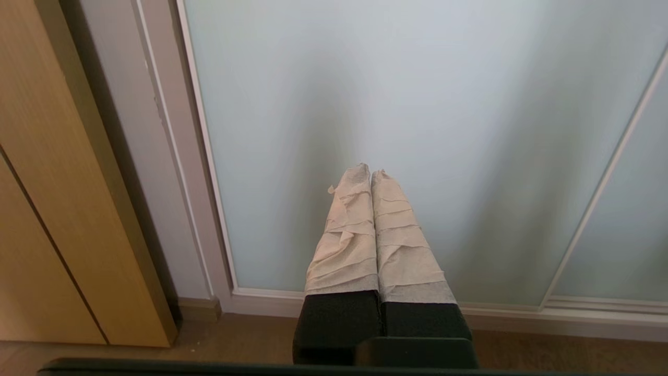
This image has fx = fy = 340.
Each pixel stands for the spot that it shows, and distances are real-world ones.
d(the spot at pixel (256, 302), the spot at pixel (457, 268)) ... 21.2 inches
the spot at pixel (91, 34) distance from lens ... 22.5 inches
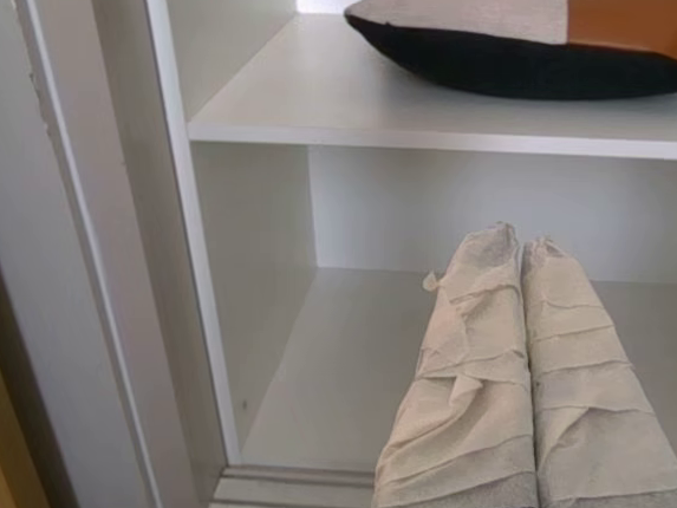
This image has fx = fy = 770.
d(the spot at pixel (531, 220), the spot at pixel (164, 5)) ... 28.2 inches
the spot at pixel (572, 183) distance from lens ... 47.7 inches
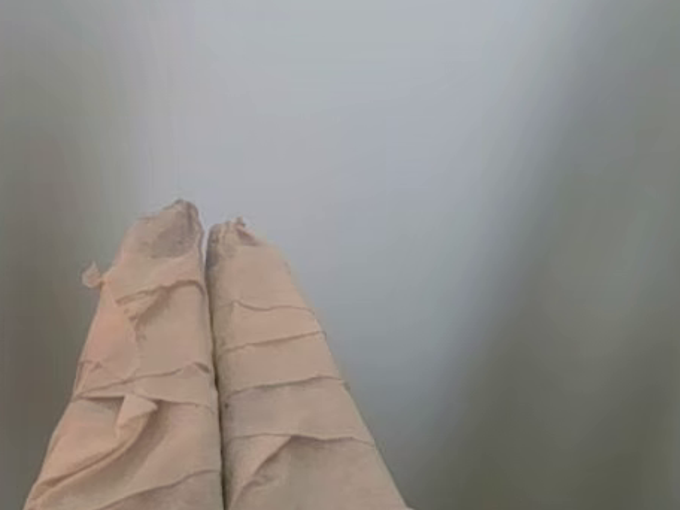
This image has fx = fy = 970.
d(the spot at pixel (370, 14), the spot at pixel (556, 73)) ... 4.8 inches
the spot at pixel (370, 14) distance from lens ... 23.9 inches
